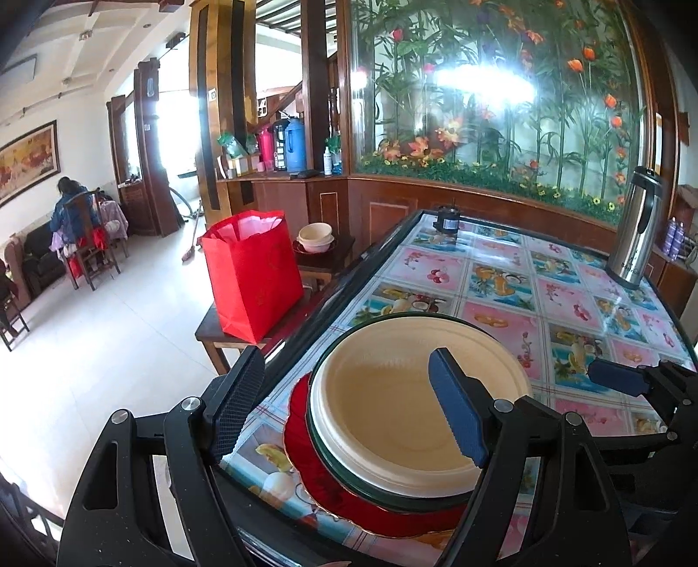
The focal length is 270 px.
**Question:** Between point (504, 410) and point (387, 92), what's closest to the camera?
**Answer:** point (504, 410)

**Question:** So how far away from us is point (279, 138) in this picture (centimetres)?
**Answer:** 154.6

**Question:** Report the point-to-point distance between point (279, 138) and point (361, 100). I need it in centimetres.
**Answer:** 60.9

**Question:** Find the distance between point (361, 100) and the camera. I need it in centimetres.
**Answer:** 124.0

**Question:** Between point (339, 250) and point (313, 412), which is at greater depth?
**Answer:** point (339, 250)

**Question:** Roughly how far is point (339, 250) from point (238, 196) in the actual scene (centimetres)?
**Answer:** 123.4

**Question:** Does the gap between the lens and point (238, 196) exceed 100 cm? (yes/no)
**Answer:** yes

